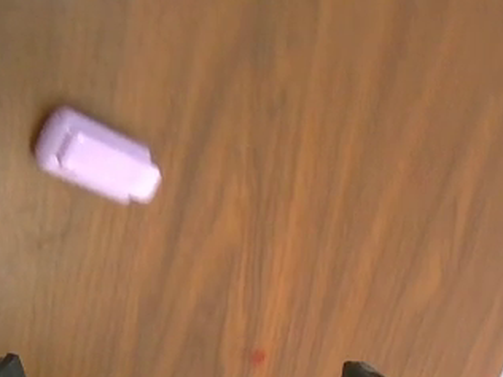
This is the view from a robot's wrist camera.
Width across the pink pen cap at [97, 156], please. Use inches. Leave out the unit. 0.9
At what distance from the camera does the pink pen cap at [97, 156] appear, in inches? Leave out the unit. 9.0
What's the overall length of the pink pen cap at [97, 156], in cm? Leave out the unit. 4.9
